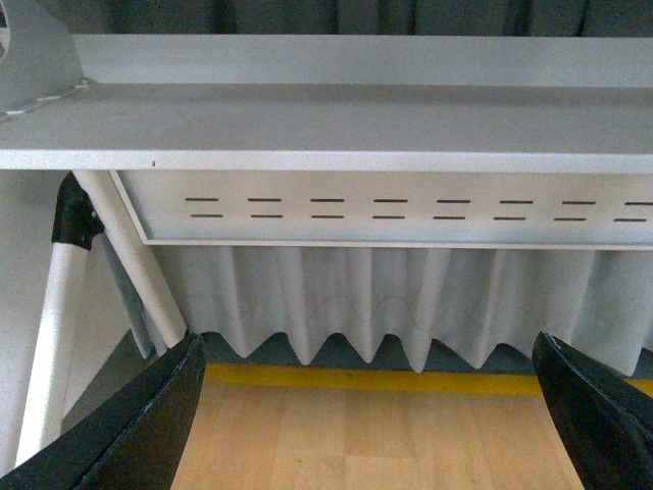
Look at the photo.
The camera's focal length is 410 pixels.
Operator: Of the spot at [603, 450] and the spot at [576, 253], which is a longer way from the camera?
Robot: The spot at [576, 253].
Operator: How far away from the viewer does the spot at [329, 108] sit? Round it. Don't use digits.
Robot: Forty-six centimetres.
Operator: what depth is the spot at [631, 354] at
Round it. Don't use digits.
Robot: Sixty-five centimetres.
Operator: Is the spot at [422, 392] less than 40 centimetres from the camera?
Robot: No.
Operator: At what distance from the camera does the spot at [558, 410] appear? Round it. Don't use digits.
Robot: Nine centimetres.
Operator: Can you tell how far the spot at [165, 290] is from the camera? Round it. Don't use digits.
Robot: Sixty-six centimetres.
